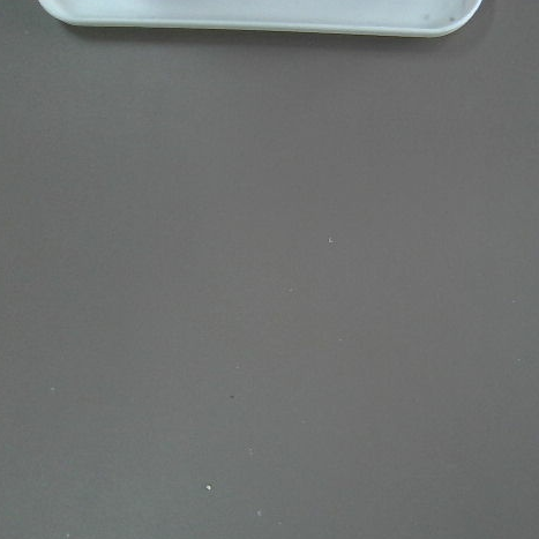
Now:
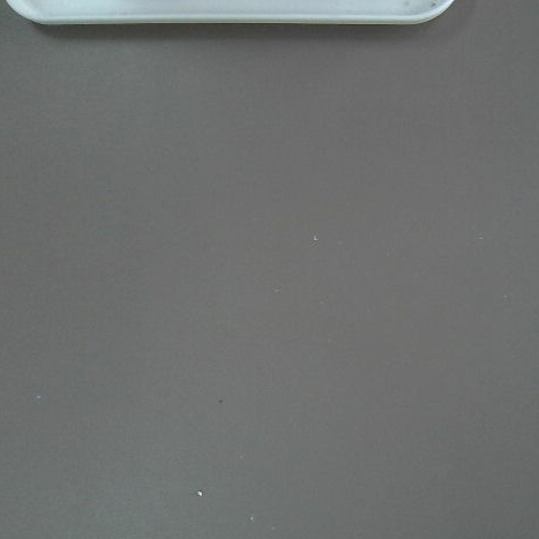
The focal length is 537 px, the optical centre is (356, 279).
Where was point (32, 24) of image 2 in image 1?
[62, 24]
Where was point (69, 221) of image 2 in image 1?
[90, 216]
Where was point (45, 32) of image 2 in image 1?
[73, 33]
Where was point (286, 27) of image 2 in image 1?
[308, 35]
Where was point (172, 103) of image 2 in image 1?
[195, 105]
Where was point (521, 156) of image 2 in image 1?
[531, 166]
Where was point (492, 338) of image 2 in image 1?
[499, 342]
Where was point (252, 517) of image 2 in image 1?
[259, 512]
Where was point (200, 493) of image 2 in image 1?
[209, 487]
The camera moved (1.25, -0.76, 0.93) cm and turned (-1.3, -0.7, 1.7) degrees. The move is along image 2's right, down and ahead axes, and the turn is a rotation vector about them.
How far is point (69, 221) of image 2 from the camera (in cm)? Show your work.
Same point in image 1: (90, 216)
Lens distortion: small
With the camera's turn undone = (90, 216) rotated by (1.3, 0.7, -1.7) degrees = (95, 212)
Parallax in x = 95 − 69 = 26 px
Pixels from centre = 95 − 356 = -261 px
Depth = (focal length × move right − pixels from centre × move ahead) ÷ parallax = (537 × 1.25 − (-261) × 0.93) ÷ 26 = (671.25 − (-242.73)) ÷ 26 = 913.98 ÷ 26 = 35.2 cm
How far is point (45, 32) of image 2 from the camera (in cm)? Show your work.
Same point in image 1: (73, 33)
Lens distortion: small
With the camera's turn undone = (73, 33) rotated by (1.3, 0.7, -1.7) degrees = (71, 28)
Parallax in x = 71 − 45 = 26 px
Pixels from centre = 71 − 356 = -285 px
Depth = (focal length × move right − pixels from centre × move ahead) ÷ parallax = (537 × 1.25 − (-285) × 0.93) ÷ 26 = (671.25 − (-265.05)) ÷ 26 = 936.3 ÷ 26 = 36.0 cm
